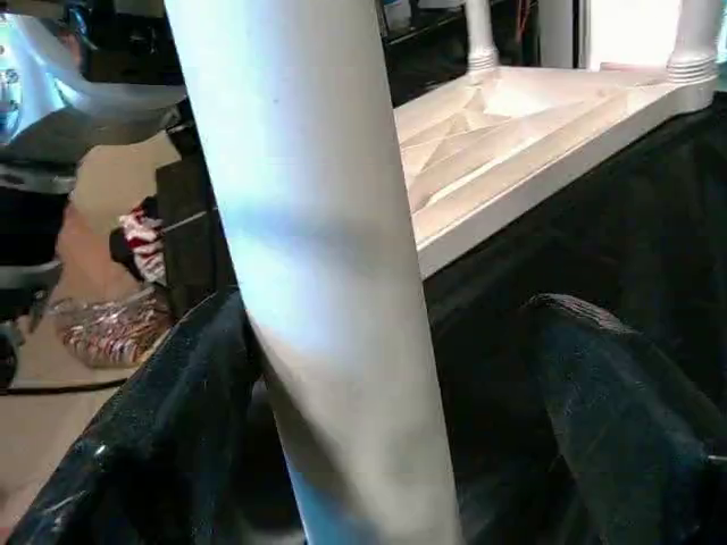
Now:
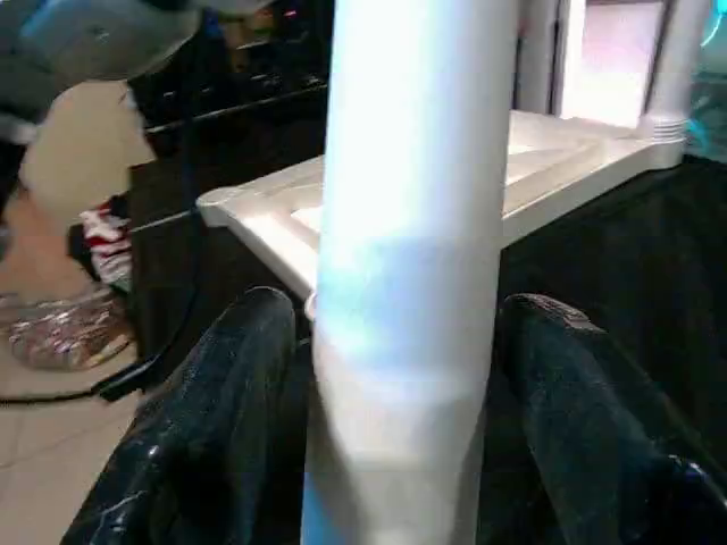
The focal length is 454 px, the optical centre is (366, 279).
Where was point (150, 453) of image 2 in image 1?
on the gripper
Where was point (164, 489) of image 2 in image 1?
on the gripper
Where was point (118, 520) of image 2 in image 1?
on the gripper
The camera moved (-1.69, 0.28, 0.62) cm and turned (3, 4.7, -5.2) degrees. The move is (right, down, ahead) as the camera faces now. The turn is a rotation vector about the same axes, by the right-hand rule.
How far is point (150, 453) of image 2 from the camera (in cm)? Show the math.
Same point in image 1: it moves with the camera, so can't triangulate
Estimated depth ≈ 5.8 cm
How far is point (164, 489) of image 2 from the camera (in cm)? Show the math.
Same point in image 1: it moves with the camera, so can't triangulate
Estimated depth ≈ 5.7 cm
